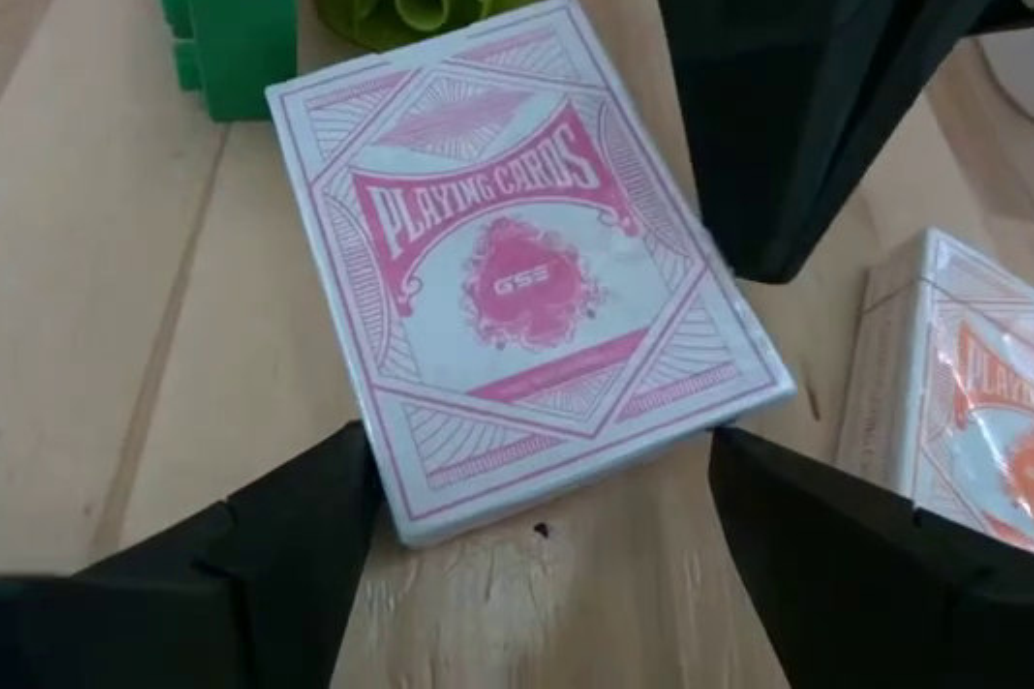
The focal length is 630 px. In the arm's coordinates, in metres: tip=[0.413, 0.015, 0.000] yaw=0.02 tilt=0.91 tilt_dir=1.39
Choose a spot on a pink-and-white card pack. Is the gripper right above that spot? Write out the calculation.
Pink-and-white card pack: pixel (527, 283)
Going straight down, the gripper lands at: (549, 450)
Error right in the picture ≈ -0.007 m
Error up in the picture ≈ 0.025 m
Picture right, in the arm's axes = (cos(yaw), sin(yaw)) = (cos(0.02), sin(0.02)) = (1.000, 0.020)
Picture up, in the arm's axes = (-sin(yaw), cos(yaw)) = (-0.020, 1.000)
Move = error right × picture right + error up × picture up = -0.007 × (1.000, 0.020) + 0.025 × (-0.020, 1.000) = (-0.007, 0.025) m
Target = tip + move = (0.413, 0.015) + (-0.007, 0.025) = (0.406, 0.040) m
Length of the move = √((-0.007)² + 0.025²) = 0.026 m
Lined up (within 0.02 m)? 0.026 ≥ 0.02, so no
